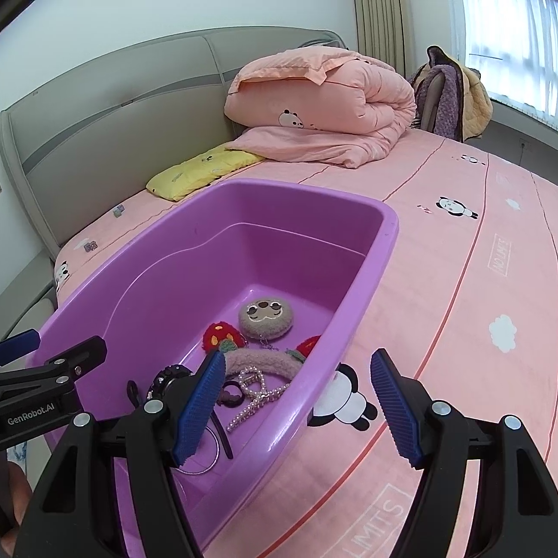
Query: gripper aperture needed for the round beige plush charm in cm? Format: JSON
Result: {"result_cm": 7.6}
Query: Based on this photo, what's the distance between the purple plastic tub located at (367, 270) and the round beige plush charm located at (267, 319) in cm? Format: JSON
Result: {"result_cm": 19.5}
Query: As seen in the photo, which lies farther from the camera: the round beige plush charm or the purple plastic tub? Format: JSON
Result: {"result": "round beige plush charm"}
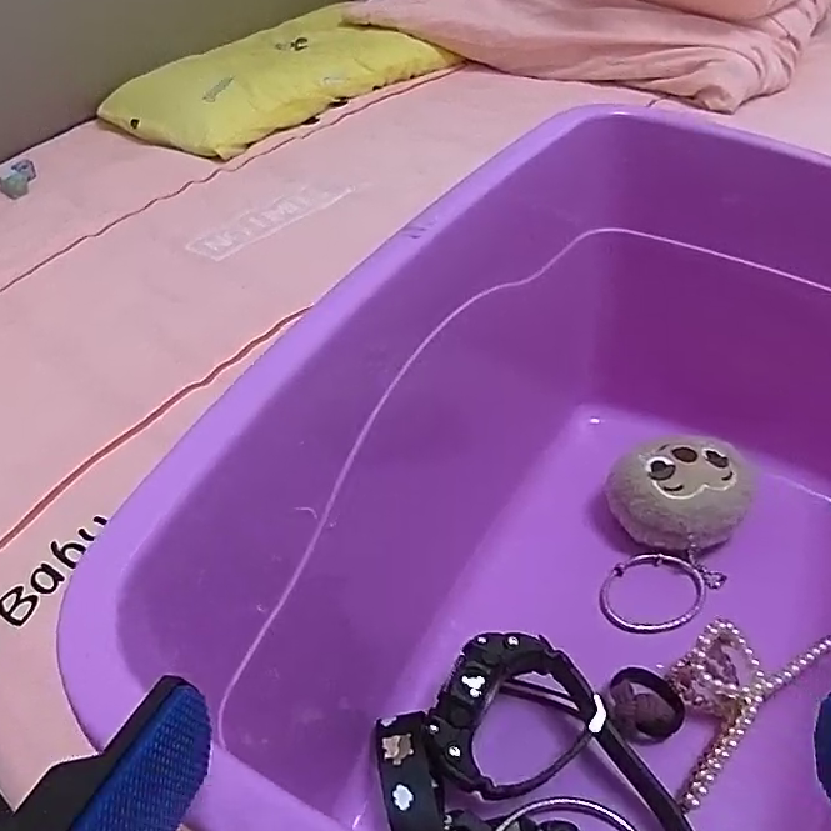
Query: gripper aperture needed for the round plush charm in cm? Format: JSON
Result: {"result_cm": 7.8}
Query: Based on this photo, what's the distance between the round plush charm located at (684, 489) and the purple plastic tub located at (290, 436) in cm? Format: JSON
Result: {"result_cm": 22.3}
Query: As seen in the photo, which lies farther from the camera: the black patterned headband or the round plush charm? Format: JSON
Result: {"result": "round plush charm"}
